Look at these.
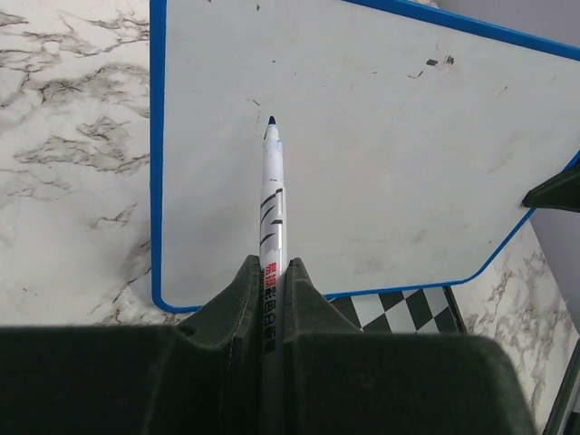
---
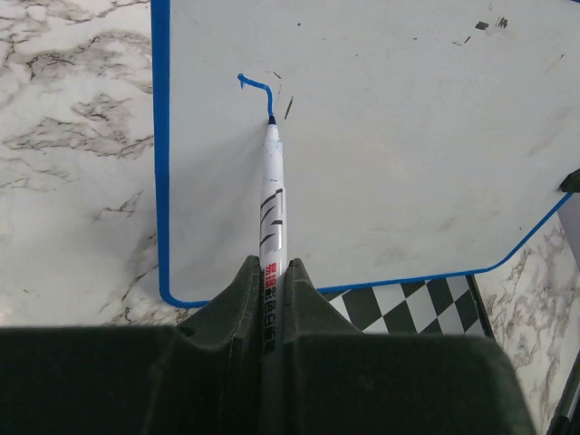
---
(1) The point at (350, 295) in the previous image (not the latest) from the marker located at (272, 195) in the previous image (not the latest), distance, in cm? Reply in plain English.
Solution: 19.1 centimeters
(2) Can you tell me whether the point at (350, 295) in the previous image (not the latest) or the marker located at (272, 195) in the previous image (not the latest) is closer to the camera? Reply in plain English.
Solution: Going with the marker located at (272, 195) in the previous image (not the latest).
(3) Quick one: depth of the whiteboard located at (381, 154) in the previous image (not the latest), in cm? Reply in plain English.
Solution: Around 21.9 centimeters.
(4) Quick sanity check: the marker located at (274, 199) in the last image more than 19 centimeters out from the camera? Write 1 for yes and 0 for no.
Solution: 0
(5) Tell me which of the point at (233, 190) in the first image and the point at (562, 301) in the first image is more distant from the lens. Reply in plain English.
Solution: I think the point at (562, 301) in the first image.
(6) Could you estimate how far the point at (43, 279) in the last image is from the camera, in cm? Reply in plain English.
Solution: The depth is 19.3 centimeters.
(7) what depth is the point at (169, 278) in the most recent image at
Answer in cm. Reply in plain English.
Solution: About 21.1 centimeters.
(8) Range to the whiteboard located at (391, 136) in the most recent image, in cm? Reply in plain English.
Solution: Roughly 18.7 centimeters.
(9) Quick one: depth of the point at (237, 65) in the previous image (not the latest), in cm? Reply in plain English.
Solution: I'd estimate 16.2 centimeters.
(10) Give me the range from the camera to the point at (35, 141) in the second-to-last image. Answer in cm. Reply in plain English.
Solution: Approximately 22.6 centimeters.
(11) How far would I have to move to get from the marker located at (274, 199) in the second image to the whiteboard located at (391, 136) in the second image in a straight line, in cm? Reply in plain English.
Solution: I get 8.7 centimeters.
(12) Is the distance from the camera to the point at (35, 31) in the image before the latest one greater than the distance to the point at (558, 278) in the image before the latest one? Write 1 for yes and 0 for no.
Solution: 0
